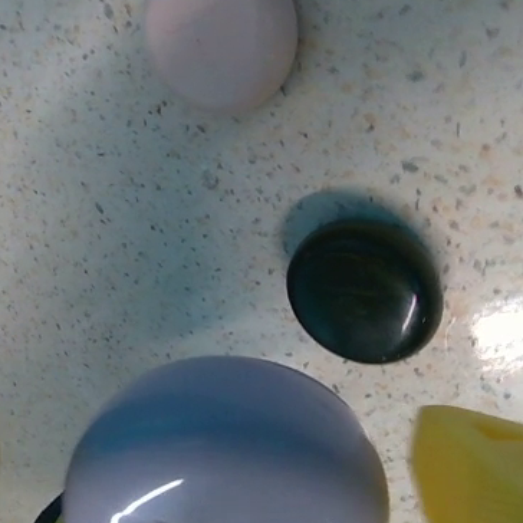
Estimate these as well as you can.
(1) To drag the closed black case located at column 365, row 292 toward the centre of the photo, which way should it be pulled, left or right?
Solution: Left
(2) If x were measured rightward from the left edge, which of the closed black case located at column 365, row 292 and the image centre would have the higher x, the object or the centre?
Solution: The object
